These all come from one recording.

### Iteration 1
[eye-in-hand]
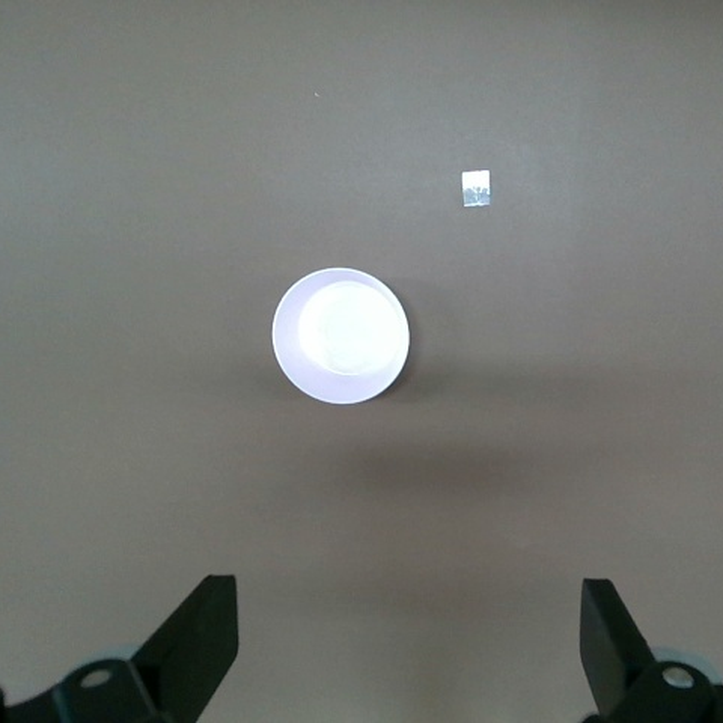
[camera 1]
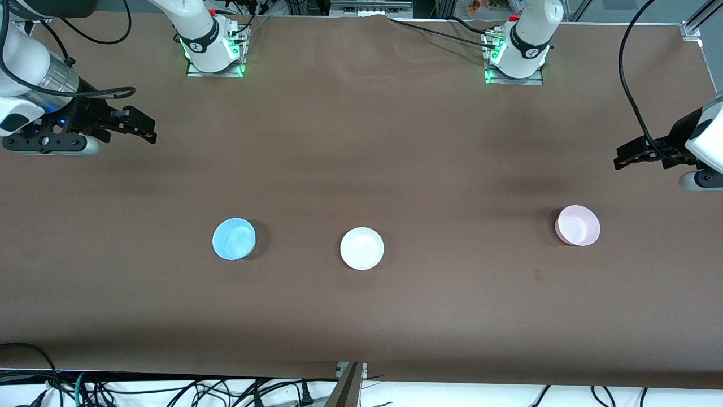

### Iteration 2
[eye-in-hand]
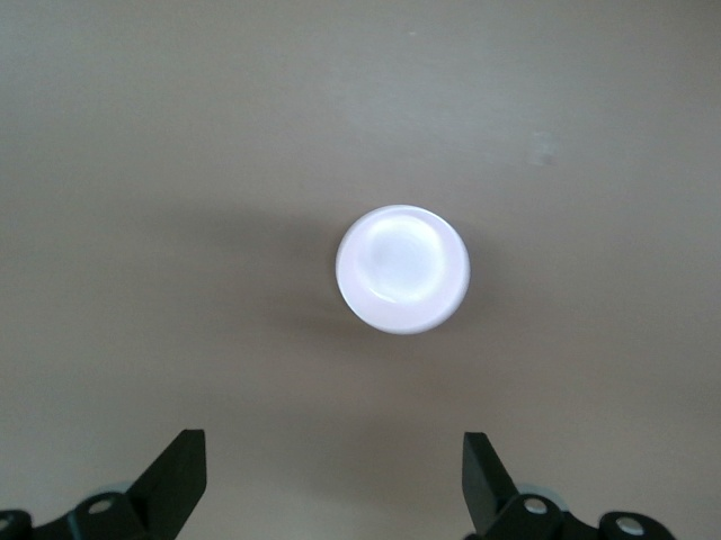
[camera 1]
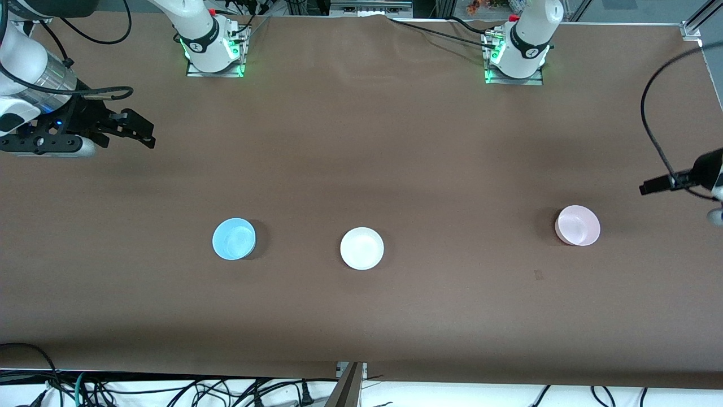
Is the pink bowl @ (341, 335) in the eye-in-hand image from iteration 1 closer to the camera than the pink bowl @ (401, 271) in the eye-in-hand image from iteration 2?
no
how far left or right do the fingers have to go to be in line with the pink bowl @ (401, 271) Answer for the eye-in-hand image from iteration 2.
right by 2 in
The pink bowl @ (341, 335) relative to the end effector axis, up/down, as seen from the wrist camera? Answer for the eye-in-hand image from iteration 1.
up by 2 in
